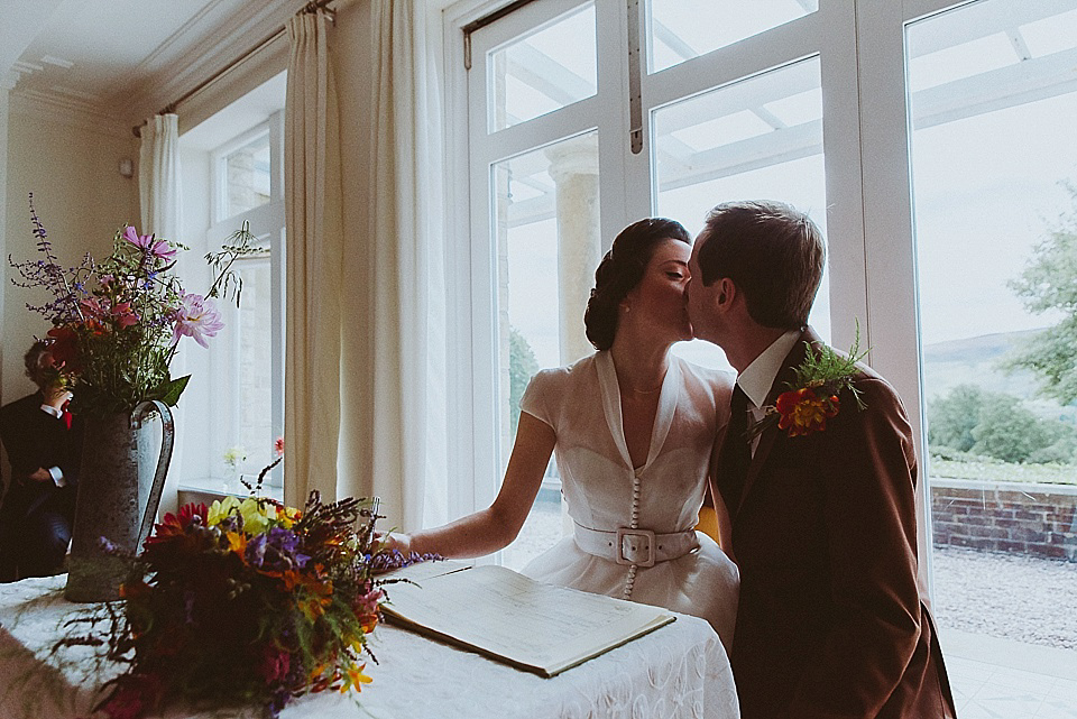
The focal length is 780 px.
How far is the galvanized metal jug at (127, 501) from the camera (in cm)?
124.6
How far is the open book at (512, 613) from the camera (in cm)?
100.2
